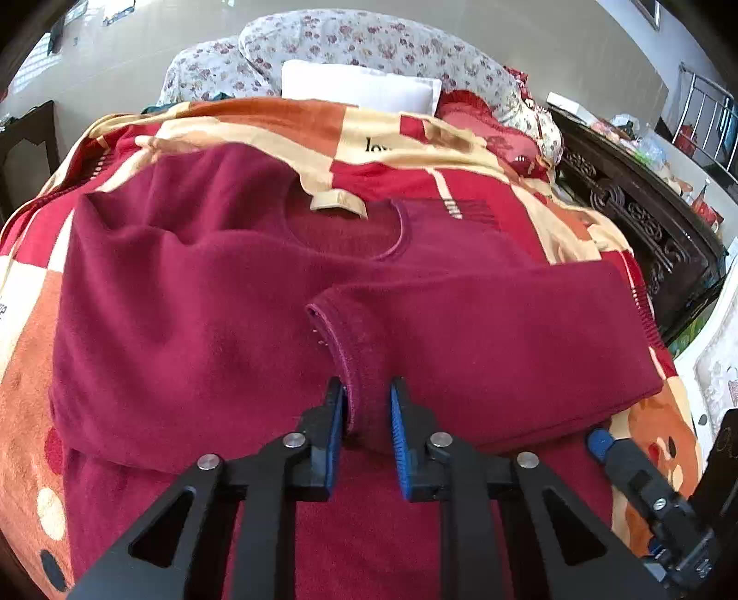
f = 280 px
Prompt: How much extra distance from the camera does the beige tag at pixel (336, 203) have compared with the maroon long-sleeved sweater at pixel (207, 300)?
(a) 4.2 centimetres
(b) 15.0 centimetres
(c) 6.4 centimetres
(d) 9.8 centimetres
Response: (d) 9.8 centimetres

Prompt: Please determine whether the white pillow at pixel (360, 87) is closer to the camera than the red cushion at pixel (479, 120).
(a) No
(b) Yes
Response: (b) Yes

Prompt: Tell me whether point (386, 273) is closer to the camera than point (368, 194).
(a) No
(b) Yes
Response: (b) Yes

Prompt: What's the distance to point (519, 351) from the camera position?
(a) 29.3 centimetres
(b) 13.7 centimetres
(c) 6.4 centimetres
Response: (b) 13.7 centimetres

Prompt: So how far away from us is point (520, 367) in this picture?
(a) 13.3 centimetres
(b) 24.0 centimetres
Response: (a) 13.3 centimetres

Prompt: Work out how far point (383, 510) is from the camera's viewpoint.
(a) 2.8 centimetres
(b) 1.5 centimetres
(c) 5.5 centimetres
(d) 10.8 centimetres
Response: (d) 10.8 centimetres

